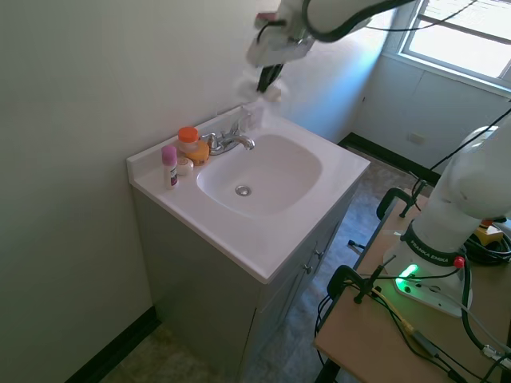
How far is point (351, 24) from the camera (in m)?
0.504
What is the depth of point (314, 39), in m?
0.538
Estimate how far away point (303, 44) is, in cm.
73.9
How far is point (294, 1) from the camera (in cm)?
60.1
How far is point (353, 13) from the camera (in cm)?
49.3
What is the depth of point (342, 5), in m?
0.490
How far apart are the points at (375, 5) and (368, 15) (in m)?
0.016
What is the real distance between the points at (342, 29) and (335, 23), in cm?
1.5
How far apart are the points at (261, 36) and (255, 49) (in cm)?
2.7
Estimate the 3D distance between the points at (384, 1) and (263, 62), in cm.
26.3
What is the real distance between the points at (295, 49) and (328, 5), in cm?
23.6
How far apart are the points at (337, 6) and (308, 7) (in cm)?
4.7
